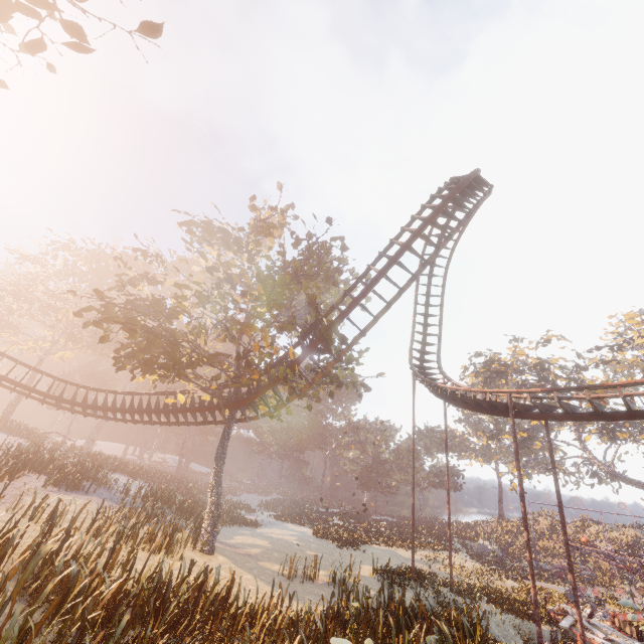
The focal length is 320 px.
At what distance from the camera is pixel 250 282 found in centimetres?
1495

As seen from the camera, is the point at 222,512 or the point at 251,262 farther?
the point at 222,512

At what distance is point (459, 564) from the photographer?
83.6 ft

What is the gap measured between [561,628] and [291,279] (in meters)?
21.1

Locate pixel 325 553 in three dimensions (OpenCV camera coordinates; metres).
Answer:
(0.23, 15.46, 21.47)

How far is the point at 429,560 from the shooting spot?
2539 cm

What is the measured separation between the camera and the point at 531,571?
11062mm

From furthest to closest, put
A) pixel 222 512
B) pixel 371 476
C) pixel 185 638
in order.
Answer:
pixel 371 476, pixel 222 512, pixel 185 638

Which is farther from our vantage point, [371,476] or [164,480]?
[371,476]

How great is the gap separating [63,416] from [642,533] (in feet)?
345

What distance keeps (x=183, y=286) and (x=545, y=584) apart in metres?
36.6

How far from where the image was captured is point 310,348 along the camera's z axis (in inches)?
618

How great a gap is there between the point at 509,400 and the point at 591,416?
8.69 feet

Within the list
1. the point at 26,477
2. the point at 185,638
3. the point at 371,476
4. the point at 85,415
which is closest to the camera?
the point at 185,638

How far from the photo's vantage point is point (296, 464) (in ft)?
237

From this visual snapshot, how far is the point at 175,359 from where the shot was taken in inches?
598

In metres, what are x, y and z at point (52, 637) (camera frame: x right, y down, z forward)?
(-5.02, 5.88, 6.00)

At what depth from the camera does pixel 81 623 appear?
5.19 meters

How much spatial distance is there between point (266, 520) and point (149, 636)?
27947 millimetres

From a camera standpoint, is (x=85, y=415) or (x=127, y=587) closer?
(x=127, y=587)

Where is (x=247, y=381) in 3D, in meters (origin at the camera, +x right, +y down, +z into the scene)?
(-3.77, 3.01, 16.17)

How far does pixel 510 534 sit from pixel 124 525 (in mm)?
51020

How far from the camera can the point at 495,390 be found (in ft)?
47.1
